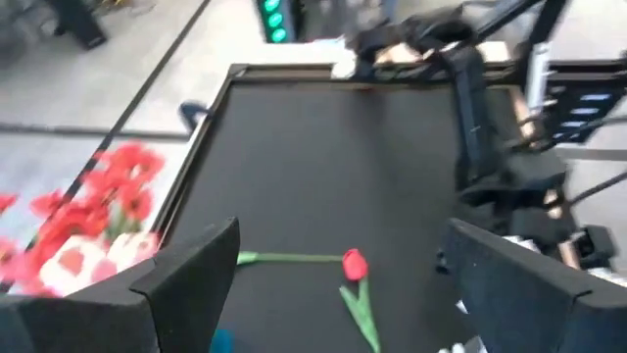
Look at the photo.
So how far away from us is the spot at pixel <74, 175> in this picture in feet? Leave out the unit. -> 6.4
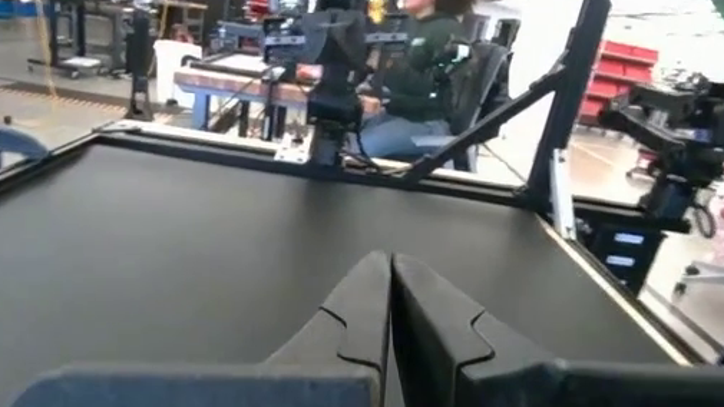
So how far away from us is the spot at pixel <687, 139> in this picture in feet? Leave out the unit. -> 2.4
